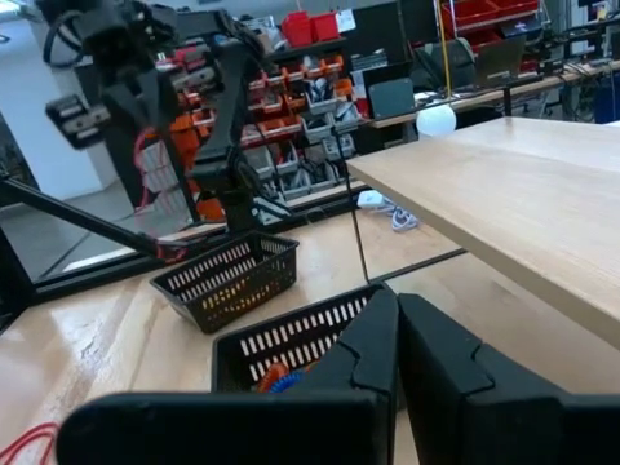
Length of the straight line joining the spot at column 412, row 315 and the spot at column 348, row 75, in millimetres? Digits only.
2252
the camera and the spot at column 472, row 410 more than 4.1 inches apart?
no
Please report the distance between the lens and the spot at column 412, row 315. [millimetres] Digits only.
86
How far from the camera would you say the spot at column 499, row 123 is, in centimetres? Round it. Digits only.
43
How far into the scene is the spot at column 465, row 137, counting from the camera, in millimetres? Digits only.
401
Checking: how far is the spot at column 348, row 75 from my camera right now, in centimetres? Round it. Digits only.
217
